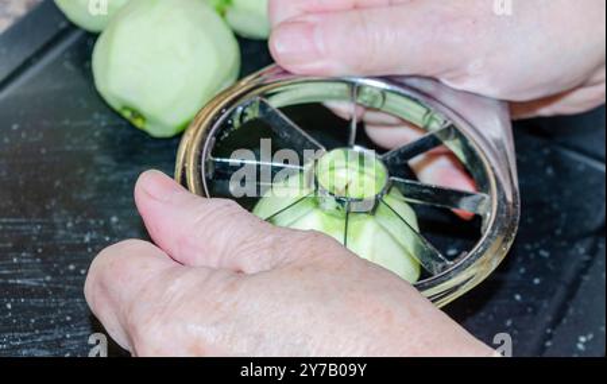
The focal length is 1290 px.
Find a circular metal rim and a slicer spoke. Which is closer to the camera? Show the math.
Circular metal rim: at (432, 284), depth: about 37.8 cm
Slicer spoke: at (443, 197), depth: about 41.6 cm
Depths: 37.8 < 41.6
Closer to the camera: circular metal rim
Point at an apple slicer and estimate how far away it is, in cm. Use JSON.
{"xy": [350, 150], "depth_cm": 42.2}
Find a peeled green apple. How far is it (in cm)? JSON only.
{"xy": [362, 227], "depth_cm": 39.7}
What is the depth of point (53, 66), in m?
0.466
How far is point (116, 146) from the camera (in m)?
0.448
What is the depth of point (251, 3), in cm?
46.8
